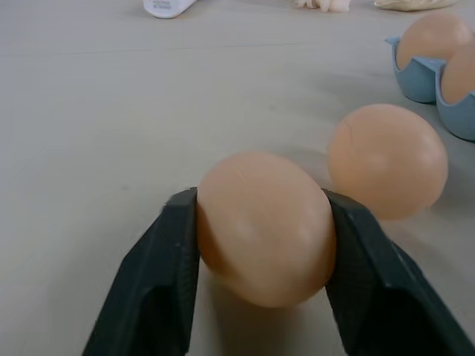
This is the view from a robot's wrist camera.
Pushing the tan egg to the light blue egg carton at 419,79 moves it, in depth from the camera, farther
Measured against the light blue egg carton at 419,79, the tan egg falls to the left in the image.
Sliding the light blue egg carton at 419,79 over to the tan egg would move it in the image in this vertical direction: down.
